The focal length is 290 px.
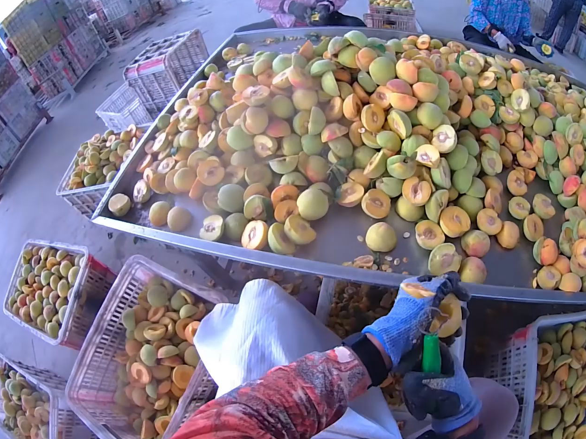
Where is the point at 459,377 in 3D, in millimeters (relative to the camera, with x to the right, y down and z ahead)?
(196, 181, 253)

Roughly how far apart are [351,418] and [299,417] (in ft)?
0.691

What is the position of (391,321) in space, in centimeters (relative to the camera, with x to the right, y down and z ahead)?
(11.1, 11.4, 29.4)

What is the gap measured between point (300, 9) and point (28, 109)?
3.200m

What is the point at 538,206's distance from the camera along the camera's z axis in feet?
1.596

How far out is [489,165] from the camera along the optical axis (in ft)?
1.795

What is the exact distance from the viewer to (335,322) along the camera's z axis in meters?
0.737

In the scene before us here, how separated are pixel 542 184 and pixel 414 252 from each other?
45.3cm

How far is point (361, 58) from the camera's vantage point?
57.9 cm

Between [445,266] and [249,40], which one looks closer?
[445,266]

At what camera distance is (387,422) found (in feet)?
1.350

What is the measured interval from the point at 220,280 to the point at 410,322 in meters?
0.789

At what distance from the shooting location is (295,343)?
0.467m

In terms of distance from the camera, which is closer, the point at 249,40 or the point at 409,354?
the point at 409,354

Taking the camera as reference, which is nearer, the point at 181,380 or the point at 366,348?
the point at 366,348

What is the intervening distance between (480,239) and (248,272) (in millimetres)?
756

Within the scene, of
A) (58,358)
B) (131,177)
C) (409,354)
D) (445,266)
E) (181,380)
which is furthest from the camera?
(58,358)

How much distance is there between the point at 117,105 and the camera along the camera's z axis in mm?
1520

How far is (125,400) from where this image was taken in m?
0.651

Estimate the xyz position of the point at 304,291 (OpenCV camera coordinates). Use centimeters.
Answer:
(4.0, 24.5, 95.2)

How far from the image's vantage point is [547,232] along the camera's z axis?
0.510 meters

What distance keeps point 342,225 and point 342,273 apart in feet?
0.494

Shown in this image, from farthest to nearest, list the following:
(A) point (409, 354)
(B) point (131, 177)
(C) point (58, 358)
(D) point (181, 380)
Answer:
(C) point (58, 358) → (B) point (131, 177) → (D) point (181, 380) → (A) point (409, 354)
